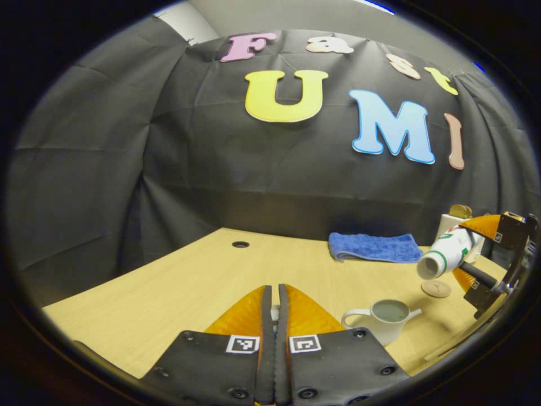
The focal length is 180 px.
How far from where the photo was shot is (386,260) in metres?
0.45

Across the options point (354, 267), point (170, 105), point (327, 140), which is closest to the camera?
point (354, 267)

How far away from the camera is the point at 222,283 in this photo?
0.32m

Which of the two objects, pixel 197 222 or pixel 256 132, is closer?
pixel 256 132

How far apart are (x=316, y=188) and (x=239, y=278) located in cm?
43.3

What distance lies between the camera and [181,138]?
26.28 inches

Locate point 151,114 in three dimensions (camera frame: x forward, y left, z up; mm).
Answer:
(650, 600, 510)

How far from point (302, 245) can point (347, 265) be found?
0.20 meters

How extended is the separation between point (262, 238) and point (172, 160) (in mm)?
546

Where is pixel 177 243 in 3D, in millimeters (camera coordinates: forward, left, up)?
(746, 439, -218)

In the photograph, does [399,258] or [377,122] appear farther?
[377,122]

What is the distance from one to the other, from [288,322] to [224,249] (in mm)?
473

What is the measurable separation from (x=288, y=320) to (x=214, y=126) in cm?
74.8

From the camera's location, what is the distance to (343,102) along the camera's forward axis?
1.847ft

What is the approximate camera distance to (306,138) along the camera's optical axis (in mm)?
605

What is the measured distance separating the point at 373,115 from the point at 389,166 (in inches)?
9.27

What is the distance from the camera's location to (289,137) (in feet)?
2.02

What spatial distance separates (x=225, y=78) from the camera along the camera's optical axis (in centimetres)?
62.5

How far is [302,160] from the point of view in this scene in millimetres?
620

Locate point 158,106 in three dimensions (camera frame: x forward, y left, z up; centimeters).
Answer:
(65.0, 56.8, 55.8)

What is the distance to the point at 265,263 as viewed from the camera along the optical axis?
45.1cm

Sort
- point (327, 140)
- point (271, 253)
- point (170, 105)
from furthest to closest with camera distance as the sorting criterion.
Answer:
point (170, 105) > point (327, 140) > point (271, 253)

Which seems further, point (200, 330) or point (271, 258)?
point (271, 258)
